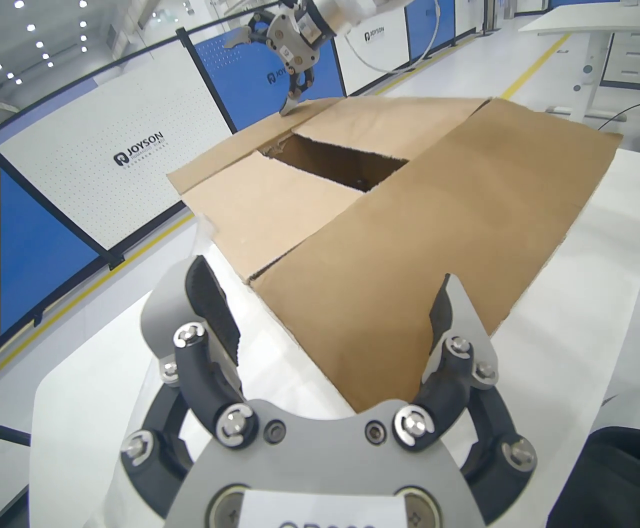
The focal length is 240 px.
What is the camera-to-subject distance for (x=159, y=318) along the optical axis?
0.248 feet

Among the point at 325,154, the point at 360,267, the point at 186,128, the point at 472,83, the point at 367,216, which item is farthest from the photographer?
the point at 472,83

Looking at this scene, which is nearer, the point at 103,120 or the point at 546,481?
the point at 546,481

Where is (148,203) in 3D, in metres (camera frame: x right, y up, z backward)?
(-1.522, 0.523, -1.973)

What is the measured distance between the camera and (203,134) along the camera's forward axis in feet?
6.754

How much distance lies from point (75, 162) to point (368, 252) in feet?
7.884

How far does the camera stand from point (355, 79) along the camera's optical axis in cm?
290.6

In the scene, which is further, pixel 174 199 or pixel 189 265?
pixel 174 199

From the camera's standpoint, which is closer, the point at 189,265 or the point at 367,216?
the point at 189,265

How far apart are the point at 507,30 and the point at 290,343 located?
6.538m

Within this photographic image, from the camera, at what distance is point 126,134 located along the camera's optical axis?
1699 millimetres

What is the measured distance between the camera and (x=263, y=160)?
30.1 cm

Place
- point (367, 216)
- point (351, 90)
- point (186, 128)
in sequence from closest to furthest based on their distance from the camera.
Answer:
point (367, 216), point (186, 128), point (351, 90)

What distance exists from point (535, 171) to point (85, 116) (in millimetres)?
2453

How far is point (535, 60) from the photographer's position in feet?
8.091

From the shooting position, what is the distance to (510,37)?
3.423 meters

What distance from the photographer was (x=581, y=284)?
9.56 inches

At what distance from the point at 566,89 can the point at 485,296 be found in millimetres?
3054

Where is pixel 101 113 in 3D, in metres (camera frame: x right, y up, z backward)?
(-1.594, 1.068, -1.554)

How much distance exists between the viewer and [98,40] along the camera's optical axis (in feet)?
6.201

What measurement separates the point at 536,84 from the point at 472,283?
10.437 ft

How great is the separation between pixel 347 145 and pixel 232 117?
2.418 meters

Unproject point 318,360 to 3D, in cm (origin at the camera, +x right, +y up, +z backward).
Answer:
(-0.4, -4.7, -11.7)
